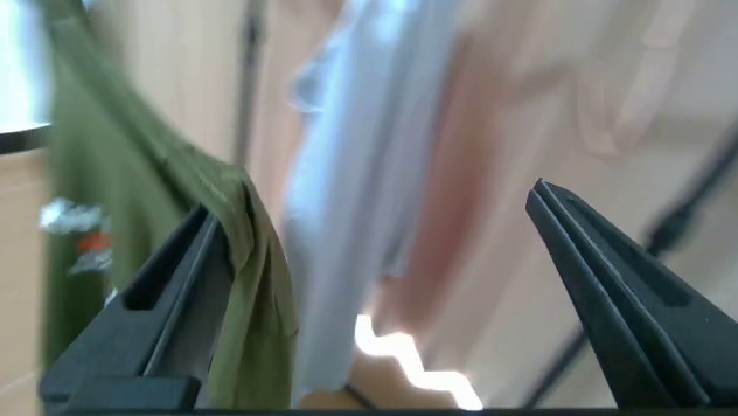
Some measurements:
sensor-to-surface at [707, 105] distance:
52.2 centimetres
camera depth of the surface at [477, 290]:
84.7 centimetres
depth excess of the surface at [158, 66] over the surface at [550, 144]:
50.8 centimetres
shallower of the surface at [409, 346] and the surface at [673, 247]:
The surface at [673, 247]
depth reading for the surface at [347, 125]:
41.7 centimetres
